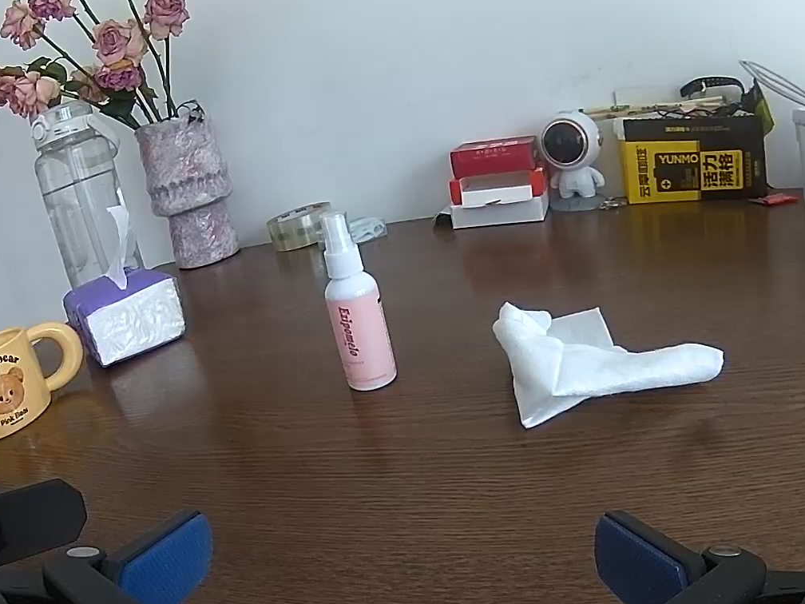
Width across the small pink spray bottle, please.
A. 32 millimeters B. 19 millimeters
A
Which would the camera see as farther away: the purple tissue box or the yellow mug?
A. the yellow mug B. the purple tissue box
B
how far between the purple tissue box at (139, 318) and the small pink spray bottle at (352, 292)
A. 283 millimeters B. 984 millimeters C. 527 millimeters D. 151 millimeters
A
